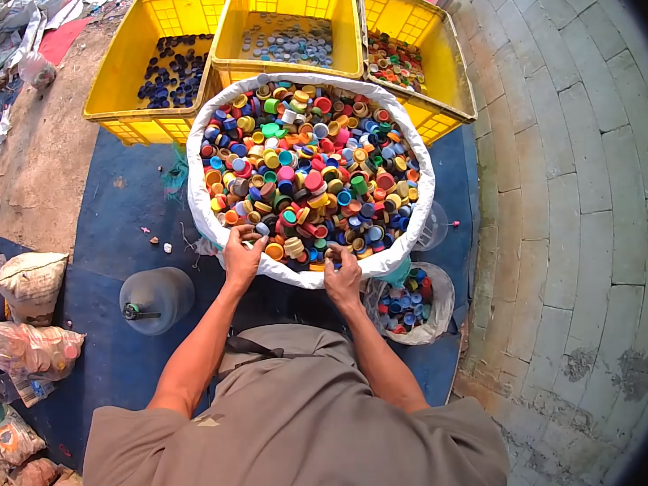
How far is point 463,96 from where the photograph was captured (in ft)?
2.728

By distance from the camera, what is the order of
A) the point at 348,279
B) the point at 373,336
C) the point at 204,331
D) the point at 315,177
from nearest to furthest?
the point at 204,331 < the point at 373,336 < the point at 348,279 < the point at 315,177

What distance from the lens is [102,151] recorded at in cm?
118.2

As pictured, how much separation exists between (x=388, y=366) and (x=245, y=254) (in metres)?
0.327

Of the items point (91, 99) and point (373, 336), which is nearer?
point (373, 336)

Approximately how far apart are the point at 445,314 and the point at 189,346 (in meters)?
1.099

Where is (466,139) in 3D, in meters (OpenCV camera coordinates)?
(1.065, -0.722, 1.705)

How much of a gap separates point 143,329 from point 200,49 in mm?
1237

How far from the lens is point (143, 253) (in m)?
1.240

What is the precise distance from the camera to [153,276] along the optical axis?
95.8 cm

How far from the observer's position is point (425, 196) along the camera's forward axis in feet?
2.112

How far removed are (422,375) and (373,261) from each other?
1.314 meters

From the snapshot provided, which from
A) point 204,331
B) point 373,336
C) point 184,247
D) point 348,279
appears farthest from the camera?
point 184,247

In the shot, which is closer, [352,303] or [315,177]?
[352,303]

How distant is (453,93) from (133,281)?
1.507m

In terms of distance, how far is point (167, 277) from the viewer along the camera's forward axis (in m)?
0.996

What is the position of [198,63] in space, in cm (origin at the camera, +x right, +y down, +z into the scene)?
(-49.2, -76.3, 88.0)

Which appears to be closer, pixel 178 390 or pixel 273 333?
pixel 178 390

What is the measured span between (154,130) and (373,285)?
1.220 m

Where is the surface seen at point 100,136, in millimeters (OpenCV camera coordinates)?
(-1326, -665, 1164)

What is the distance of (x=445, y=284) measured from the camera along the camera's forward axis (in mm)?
1169

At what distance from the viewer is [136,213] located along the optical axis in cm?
124.1

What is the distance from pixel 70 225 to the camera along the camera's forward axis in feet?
3.733
